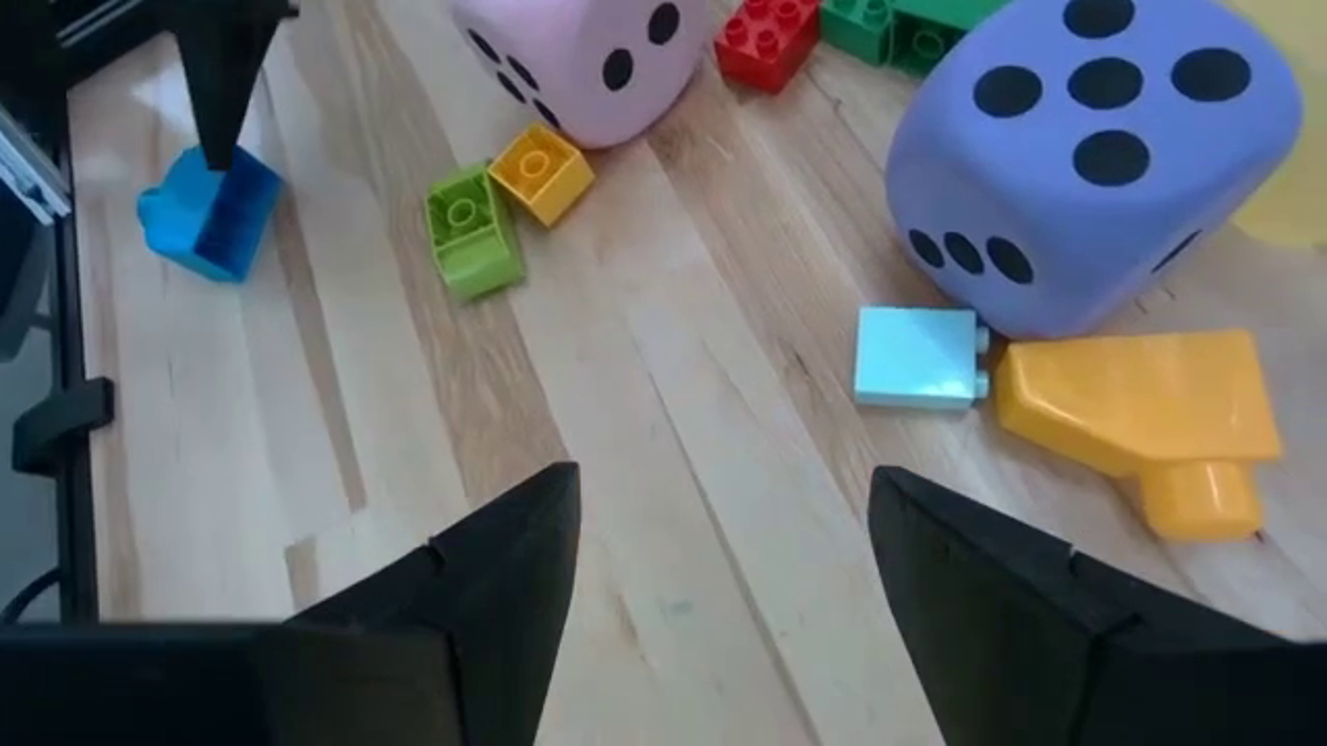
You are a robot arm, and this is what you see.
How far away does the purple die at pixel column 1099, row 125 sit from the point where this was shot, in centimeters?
Depth: 17 centimeters.
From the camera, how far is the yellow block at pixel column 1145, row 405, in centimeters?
Maybe 19 centimeters.
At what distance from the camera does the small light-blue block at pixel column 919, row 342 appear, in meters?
Around 0.23 meters.
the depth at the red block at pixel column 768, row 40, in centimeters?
28 centimeters from the camera.
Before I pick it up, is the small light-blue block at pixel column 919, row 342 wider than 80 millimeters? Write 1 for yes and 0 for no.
0
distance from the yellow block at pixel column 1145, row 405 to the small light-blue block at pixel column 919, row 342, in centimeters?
Close to 7 centimeters.
